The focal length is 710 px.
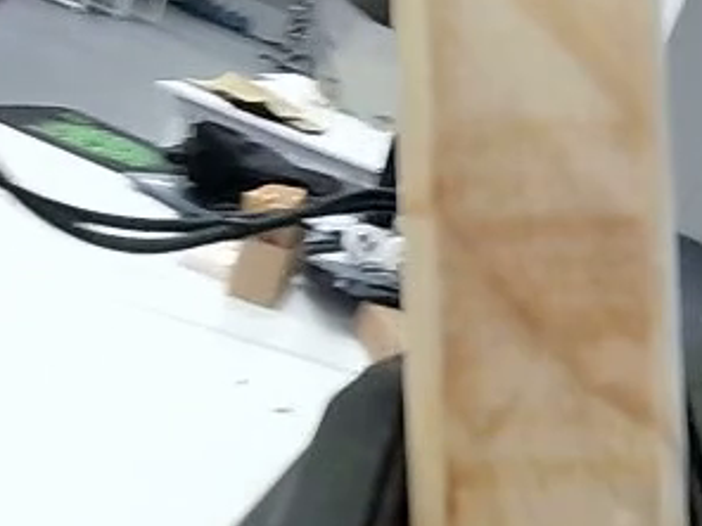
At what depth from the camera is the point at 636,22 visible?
0.060m

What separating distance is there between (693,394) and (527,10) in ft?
0.131

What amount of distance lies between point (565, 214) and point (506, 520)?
2.6 cm

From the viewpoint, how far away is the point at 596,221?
0.059 m

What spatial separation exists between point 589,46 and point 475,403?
32mm

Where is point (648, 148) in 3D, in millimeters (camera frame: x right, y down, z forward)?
(25, -10, 59)

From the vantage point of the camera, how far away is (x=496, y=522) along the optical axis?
0.188ft

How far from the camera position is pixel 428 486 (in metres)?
0.059

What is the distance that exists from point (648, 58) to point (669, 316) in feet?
0.073

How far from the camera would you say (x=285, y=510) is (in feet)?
0.200

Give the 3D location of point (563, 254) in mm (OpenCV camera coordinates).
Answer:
(18, -1, 59)

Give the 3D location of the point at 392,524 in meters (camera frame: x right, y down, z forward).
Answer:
(0.003, 0.022, 0.059)

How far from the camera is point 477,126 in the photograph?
0.203ft

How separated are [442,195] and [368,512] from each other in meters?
0.028

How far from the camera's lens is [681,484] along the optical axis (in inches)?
2.18

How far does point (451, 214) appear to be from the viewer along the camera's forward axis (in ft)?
0.202

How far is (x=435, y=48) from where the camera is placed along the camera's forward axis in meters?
0.064
